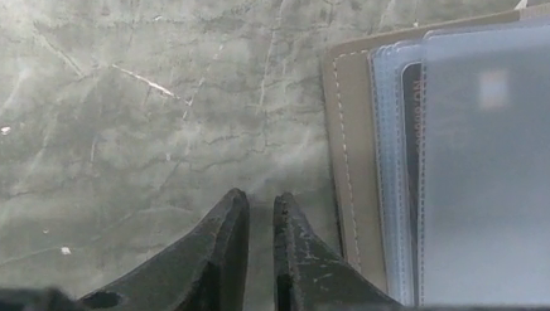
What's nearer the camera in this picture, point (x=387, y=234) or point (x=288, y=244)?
Point (x=288, y=244).
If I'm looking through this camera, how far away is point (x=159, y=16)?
0.137 m.
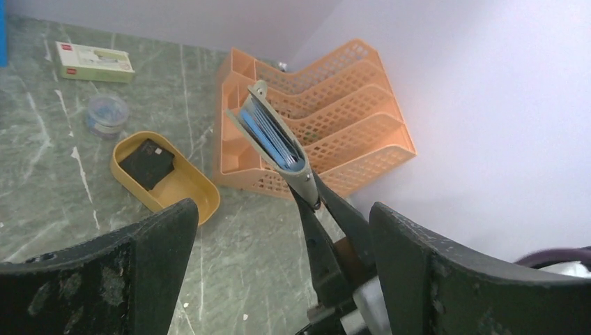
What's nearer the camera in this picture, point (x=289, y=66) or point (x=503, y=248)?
Point (x=503, y=248).
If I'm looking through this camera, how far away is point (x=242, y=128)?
0.200 m.
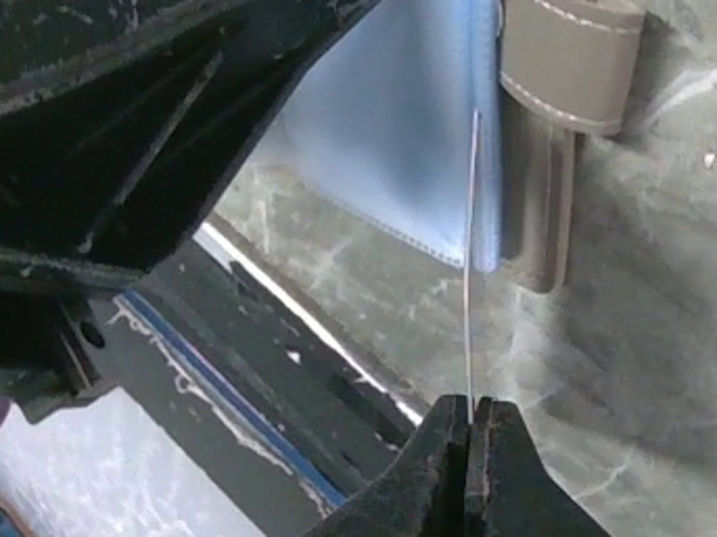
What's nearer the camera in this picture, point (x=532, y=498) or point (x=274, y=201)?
Point (x=532, y=498).
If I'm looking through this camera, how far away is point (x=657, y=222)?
0.162 m.
